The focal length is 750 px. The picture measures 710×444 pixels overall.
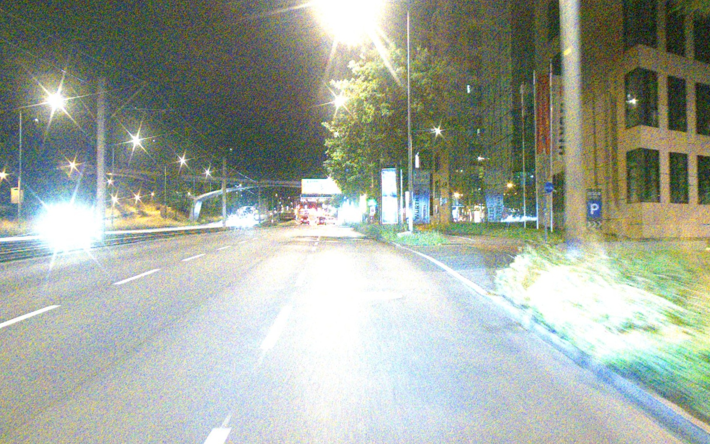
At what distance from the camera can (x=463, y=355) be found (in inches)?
298

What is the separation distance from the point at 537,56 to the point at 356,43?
49.6ft

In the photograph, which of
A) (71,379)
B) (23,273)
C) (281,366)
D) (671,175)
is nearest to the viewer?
(71,379)

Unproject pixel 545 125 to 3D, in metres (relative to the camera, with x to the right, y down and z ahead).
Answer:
(9.78, -4.71, 38.00)

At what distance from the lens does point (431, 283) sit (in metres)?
14.4

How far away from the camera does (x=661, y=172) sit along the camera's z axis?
110 ft

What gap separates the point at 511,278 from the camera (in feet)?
39.1

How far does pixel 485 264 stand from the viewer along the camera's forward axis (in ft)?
57.5

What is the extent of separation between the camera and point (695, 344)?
5.63 meters

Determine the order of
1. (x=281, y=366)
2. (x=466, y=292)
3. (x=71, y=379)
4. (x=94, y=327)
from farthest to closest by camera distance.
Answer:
1. (x=466, y=292)
2. (x=94, y=327)
3. (x=281, y=366)
4. (x=71, y=379)

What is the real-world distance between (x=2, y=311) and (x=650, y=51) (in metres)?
30.7

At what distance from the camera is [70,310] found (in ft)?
33.4

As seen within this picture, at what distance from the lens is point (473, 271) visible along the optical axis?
1620 cm

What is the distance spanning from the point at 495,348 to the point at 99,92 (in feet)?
102

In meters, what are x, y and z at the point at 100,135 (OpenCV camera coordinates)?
(-11.84, -3.83, 35.15)

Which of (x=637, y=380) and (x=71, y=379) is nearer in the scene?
(x=637, y=380)

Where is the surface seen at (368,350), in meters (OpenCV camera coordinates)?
(0.14, 1.26, 7.79)

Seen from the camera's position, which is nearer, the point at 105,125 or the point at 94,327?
the point at 94,327

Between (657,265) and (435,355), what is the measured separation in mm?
3641

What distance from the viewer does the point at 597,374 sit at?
6846mm

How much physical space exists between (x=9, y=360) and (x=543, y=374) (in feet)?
16.3

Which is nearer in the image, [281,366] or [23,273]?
[281,366]

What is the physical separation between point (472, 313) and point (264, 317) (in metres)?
2.87
